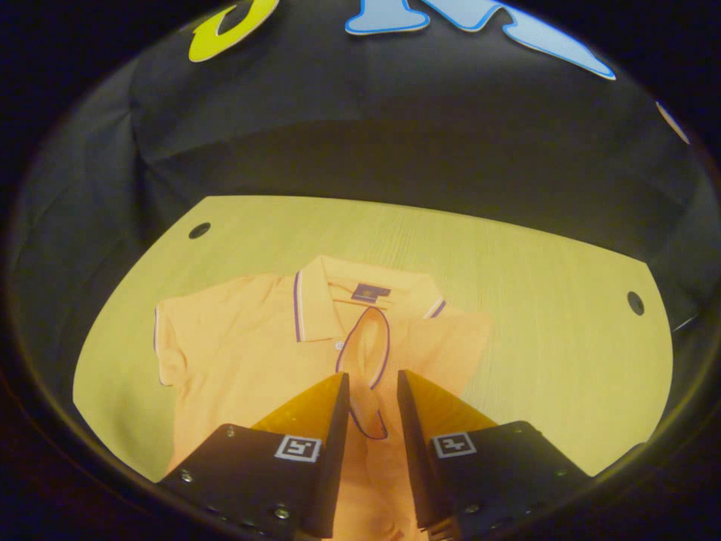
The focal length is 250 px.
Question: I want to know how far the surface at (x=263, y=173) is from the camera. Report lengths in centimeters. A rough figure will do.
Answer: 42 centimeters

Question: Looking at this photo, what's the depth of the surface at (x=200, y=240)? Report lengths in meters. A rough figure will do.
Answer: 0.37 meters

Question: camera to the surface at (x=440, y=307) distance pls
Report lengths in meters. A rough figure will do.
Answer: 0.25 meters

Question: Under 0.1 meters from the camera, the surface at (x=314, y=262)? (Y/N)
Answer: N

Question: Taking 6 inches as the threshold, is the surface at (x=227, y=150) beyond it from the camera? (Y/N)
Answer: Y

